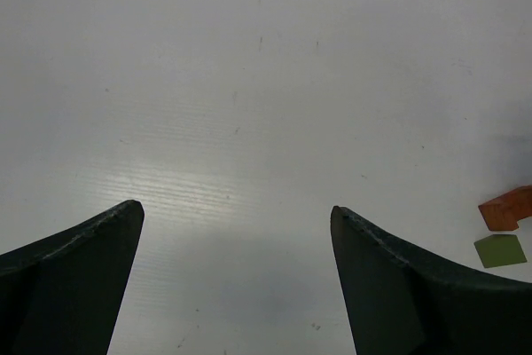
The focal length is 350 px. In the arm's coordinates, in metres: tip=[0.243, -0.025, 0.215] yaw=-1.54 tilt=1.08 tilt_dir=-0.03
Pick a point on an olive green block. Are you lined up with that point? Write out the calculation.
Olive green block: pixel (497, 249)
Going straight down, the gripper lands at: (219, 228)
Error right in the image ≈ 0.289 m
Error up in the image ≈ -0.019 m
Image right, in the arm's axes = (cos(yaw), sin(yaw)) = (cos(-1.54), sin(-1.54)) = (0.031, -1.000)
Image up, in the arm's axes = (-sin(yaw), cos(yaw)) = (1.000, 0.031)
Move = error right × image right + error up × image up = 0.289 × (0.031, -1.000) + (-0.019) × (1.000, 0.031) = (-0.010, -0.290) m
New position = tip + move = (0.243, -0.025) + (-0.010, -0.290) = (0.233, -0.315) m
Length of the move = √((-0.010)² + (-0.290)²) = 0.290 m
Lined up (within 0.02 m)? 0.290 ≥ 0.02, so no
